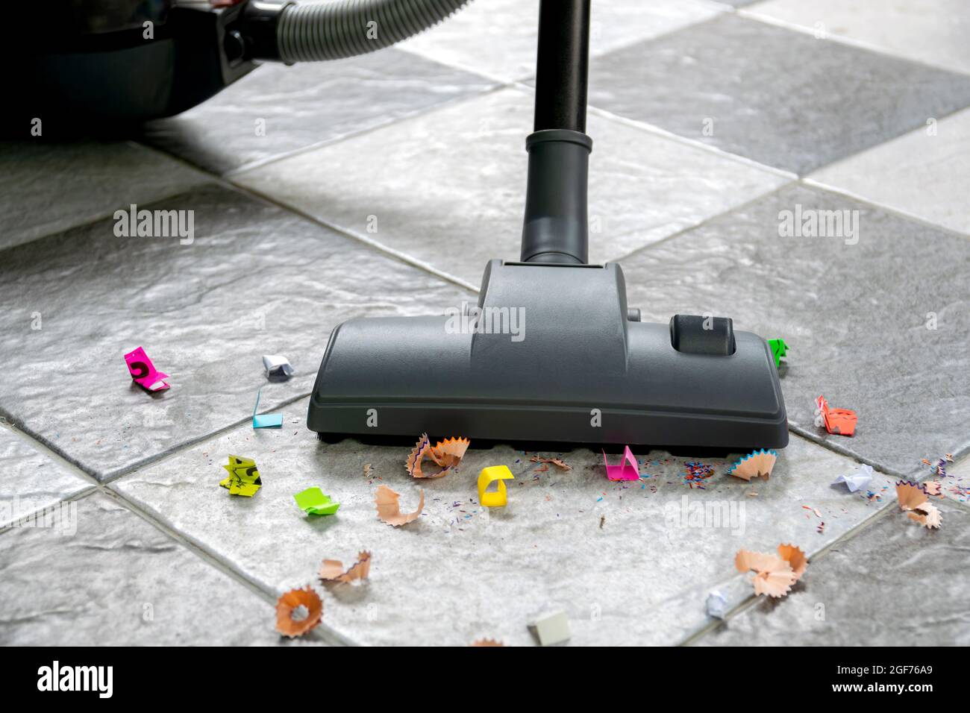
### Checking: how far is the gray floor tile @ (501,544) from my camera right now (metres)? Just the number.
0.958

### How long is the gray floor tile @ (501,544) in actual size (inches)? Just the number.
16.5

